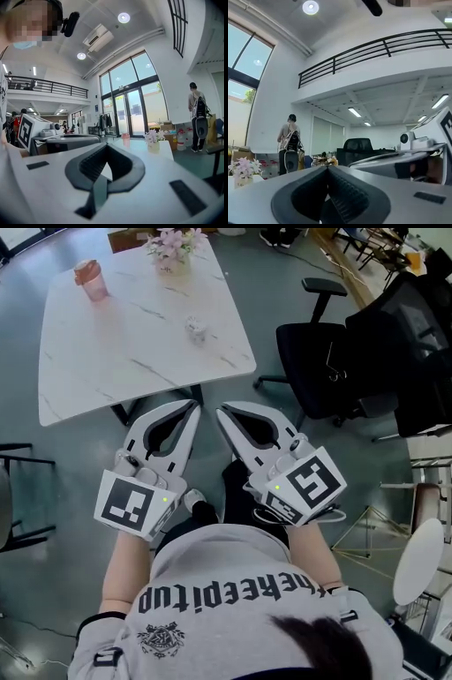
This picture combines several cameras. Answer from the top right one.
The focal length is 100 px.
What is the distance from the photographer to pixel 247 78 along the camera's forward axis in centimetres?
202.8

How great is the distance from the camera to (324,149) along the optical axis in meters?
4.406

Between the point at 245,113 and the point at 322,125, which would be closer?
the point at 245,113

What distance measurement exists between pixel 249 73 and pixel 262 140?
2.088m

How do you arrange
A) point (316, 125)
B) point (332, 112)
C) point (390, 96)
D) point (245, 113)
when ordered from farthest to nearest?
point (332, 112)
point (316, 125)
point (390, 96)
point (245, 113)

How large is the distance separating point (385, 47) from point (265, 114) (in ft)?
12.037

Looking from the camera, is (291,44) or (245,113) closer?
(245,113)

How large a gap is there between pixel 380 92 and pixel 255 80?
383.9 centimetres

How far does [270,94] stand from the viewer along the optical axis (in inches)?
96.88

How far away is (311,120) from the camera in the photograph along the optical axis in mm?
3841

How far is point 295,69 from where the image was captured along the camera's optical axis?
134.54 inches

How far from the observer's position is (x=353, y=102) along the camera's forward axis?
3.515m

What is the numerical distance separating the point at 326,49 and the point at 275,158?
400.2cm

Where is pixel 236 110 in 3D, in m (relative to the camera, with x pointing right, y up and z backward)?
(-2.720, 0.090, -1.741)

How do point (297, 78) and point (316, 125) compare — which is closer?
point (297, 78)

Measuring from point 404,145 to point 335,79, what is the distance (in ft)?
8.000

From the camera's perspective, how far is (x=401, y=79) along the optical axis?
7.203 feet

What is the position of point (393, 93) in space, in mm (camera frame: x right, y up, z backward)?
(1658, 574, -2904)

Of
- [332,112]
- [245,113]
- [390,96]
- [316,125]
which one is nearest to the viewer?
[245,113]

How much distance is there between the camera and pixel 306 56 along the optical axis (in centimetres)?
391.4

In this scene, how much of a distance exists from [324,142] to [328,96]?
232.2 centimetres

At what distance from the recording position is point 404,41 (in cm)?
204.9

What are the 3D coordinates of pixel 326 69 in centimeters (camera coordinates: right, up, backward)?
(-40.3, 135.3, -293.2)
